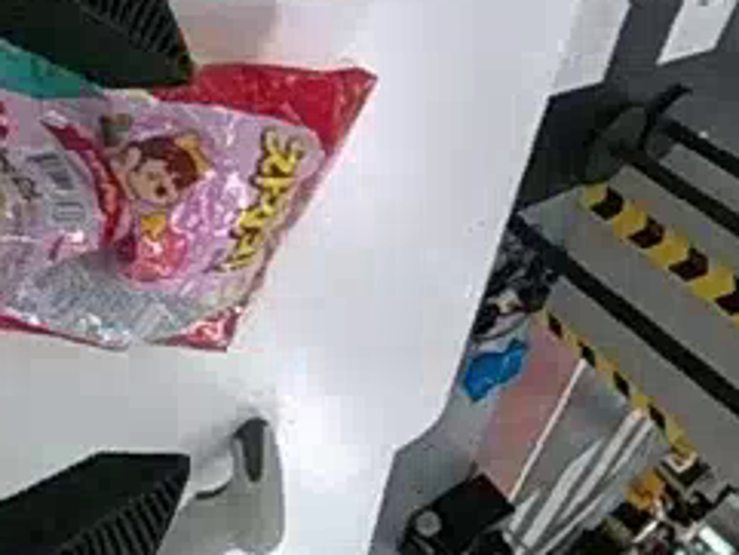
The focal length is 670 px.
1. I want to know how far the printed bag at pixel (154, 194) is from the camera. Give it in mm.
279 mm
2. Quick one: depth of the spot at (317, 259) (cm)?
45.9 cm
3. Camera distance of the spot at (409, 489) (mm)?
3446 mm
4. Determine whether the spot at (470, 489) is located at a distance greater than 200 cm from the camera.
yes
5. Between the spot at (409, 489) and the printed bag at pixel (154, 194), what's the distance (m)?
3.376 m
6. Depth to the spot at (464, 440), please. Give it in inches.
138.0 in
